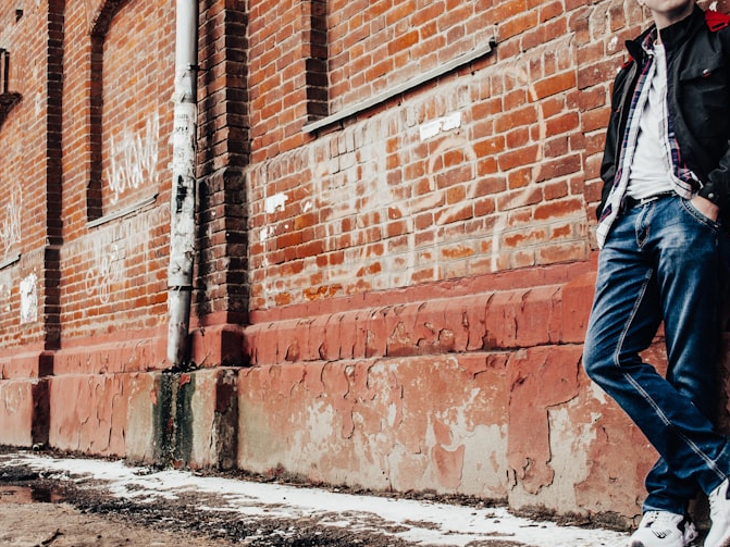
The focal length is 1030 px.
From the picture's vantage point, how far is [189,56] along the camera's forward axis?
22.1 ft

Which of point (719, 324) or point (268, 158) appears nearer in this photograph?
point (719, 324)

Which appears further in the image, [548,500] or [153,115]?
[153,115]

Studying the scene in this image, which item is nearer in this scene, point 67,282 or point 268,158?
point 268,158

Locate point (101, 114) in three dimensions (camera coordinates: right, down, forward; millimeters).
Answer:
(-2288, -1382, 8942)

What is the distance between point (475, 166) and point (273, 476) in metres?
2.20

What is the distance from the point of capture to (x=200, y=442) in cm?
626

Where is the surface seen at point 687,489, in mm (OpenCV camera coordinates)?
(1001, 673, 3184)

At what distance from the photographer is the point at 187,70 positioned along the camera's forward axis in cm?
673

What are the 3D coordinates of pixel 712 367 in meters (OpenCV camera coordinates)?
(1.09, 0.29, 3.21)

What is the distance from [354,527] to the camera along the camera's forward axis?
3.93 m

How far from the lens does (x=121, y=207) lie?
8444 millimetres

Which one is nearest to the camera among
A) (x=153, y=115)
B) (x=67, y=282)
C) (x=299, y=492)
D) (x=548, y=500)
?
(x=548, y=500)

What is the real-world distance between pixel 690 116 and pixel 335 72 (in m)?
3.07

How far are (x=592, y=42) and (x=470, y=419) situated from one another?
1659mm

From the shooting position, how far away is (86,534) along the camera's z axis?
4076 millimetres

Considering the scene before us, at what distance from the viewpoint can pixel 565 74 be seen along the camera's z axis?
4.20m

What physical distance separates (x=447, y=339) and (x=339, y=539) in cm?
121

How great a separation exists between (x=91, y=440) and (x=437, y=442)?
14.1 feet

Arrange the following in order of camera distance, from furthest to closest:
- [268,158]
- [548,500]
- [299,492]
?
[268,158], [299,492], [548,500]

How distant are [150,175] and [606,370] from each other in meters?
5.24

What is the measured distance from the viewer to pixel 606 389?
334 centimetres

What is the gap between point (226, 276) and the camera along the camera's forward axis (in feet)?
20.9
